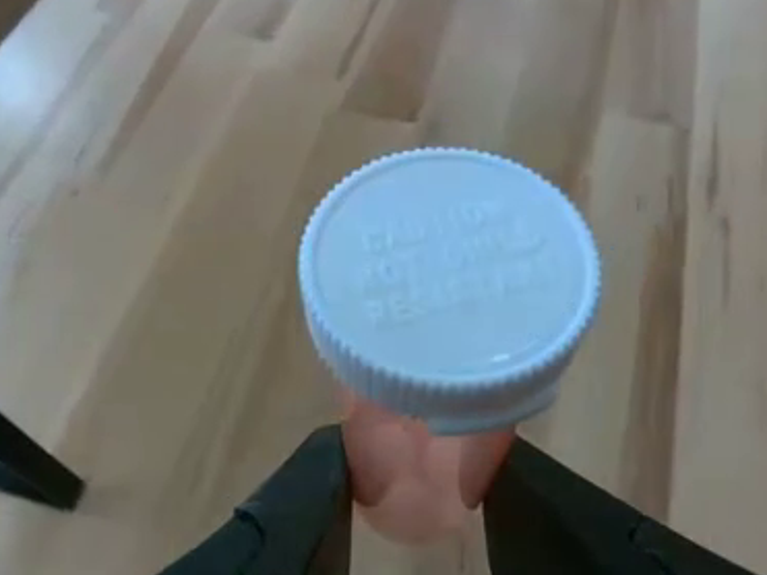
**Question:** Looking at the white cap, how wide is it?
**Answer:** It's about 1.0 in across.

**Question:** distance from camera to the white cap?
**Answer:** Maybe 2.3 in.

